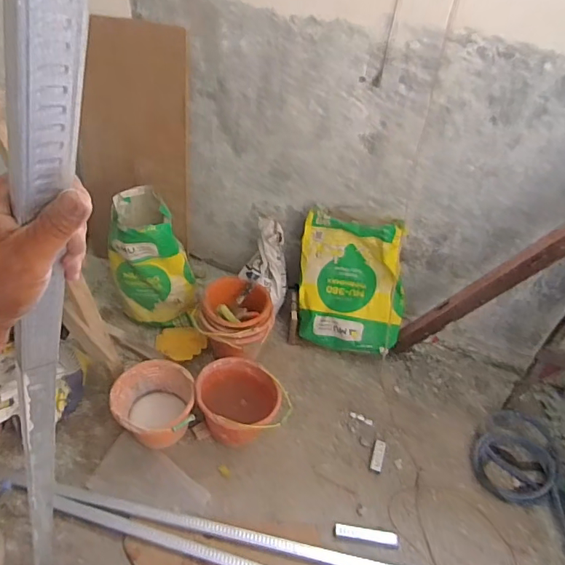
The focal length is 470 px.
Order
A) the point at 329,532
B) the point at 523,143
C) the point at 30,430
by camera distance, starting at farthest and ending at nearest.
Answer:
the point at 523,143
the point at 329,532
the point at 30,430

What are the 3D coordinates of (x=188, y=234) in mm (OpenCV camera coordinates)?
(-448, -225, 2214)

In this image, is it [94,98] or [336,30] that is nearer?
[336,30]

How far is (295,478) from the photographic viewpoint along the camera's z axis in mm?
1549

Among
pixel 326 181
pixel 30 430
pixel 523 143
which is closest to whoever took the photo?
pixel 30 430

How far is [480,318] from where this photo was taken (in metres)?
2.058

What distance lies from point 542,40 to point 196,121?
115.7 centimetres

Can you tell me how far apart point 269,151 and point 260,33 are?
419 mm

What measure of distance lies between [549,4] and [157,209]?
1352mm

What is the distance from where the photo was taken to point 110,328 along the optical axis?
5.099ft

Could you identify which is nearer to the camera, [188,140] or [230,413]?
[230,413]

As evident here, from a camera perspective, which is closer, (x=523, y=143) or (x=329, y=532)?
(x=329, y=532)

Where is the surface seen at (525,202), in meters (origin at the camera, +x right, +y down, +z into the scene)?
(0.809, -0.266, 1.682)

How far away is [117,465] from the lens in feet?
4.934

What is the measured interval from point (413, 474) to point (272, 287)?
88.1cm

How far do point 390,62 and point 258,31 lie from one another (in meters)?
0.444

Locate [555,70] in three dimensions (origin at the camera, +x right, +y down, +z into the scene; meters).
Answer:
(0.755, -0.592, 1.417)

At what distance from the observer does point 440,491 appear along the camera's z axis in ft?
5.145

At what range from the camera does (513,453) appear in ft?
5.484

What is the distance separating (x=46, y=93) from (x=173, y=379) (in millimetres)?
1508

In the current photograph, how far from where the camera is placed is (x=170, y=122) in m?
1.864

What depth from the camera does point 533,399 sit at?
1860mm

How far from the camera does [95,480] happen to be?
1.459 metres
